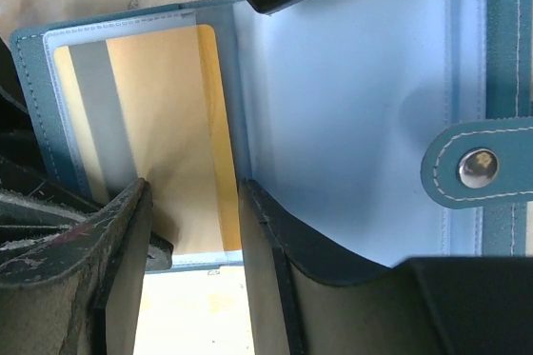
For the metal snap versus the wallet, the item nearer the tool tip is the wallet.
